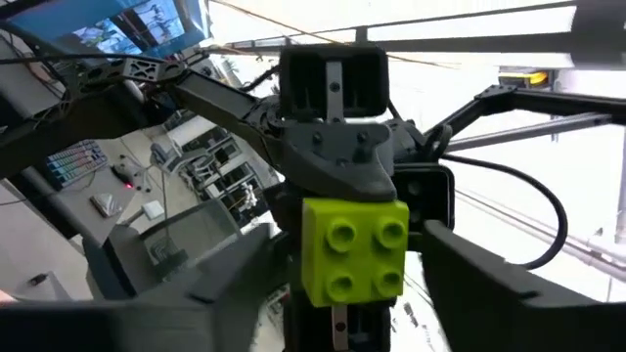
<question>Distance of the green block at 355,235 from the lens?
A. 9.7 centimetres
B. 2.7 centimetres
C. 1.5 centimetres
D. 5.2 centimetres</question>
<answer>A.</answer>
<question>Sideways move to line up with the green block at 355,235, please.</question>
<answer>Right 0.2 centimetres</answer>
